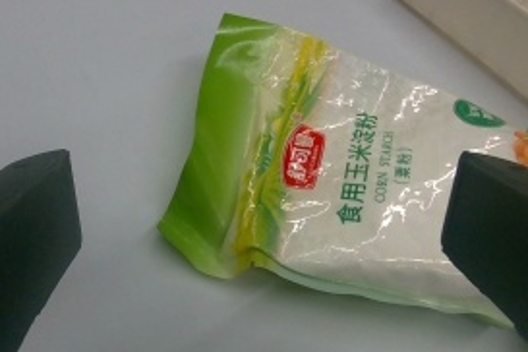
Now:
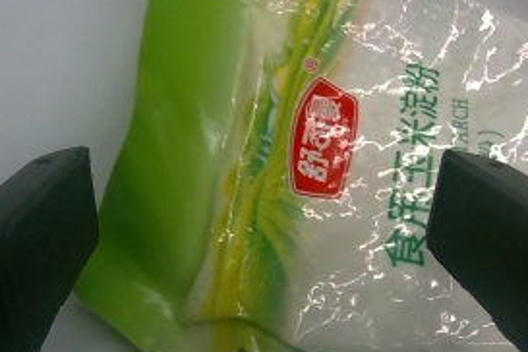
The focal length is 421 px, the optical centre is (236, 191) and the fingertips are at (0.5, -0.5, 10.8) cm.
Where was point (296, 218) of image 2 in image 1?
[284, 199]
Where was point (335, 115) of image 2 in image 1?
[310, 144]
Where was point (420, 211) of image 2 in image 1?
[360, 194]
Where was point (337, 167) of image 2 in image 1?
[310, 171]
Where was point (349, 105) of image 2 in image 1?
[319, 138]
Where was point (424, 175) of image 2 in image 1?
[363, 174]
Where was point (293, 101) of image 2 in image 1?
[284, 136]
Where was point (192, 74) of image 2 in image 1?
[225, 122]
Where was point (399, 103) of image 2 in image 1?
[350, 136]
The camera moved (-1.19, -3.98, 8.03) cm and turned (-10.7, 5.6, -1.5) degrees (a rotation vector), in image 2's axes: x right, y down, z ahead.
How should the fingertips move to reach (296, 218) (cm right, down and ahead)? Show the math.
Same point in image 1: (284, 199)
Lens distortion: small
Without the rotation = (284, 199) rotated by (10.7, -5.6, 1.5) degrees = (244, 121)
Shift in y = 121 − 218 = -97 px
Pixels from centre = 121 − 191 = -70 px
Depth = (focal length × move down − pixels from centre × move ahead) ÷ shift = (421 × (-3.98) − (-70) × 8.03) ÷ (-97) = (-1675.58 − (-562.1)) ÷ (-97) = -1113.48 ÷ (-97) = 11.5 cm
Right of the camera = (x − centre x) × depth ÷ focal length = (296 − 236) × 11.5 ÷ 421 = 1.6 cm
Down from the camera = (y − centre y) × depth ÷ focal length = (218 − 191) × 11.5 ÷ 421 = 0.7 cm
Offset = (right, down, depth) − fingertips = (1.6, 0.7, 11.5) − (0.5, -0.5, 10.8) = (1.1, 1.2, 0.7) cm
Between the fingers? maybe
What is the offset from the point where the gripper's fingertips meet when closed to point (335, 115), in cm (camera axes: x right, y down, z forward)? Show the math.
Same point in image 1: (310, 144)
Lens distortion: small
Without the rotation = (310, 144) rotated by (10.7, -5.6, 1.5) degrees = (272, 64)
Shift in x = 272 − 335 = -63 px
Pixels from centre = 272 − 236 = 36 px
Depth = (focal length × move right − pixels from centre × move ahead) ÷ shift = (421 × (-1.19) − 36 × 8.03) ÷ (-63) = (-500.99 − 289.08) ÷ (-63) = -790.07 ÷ (-63) = 12.5 cm
Right of the camera = (x − centre x) × depth ÷ focal length = (335 − 236) × 12.5 ÷ 421 = 2.9 cm
Down from the camera = (y − centre y) × depth ÷ focal length = (115 − 191) × 12.5 ÷ 421 = -2.3 cm
Offset = (right, down, depth) − fingertips = (2.9, -2.3, 12.5) − (0.5, -0.5, 10.8) = (2.4, -1.8, 1.7) cm
Between the fingers? no
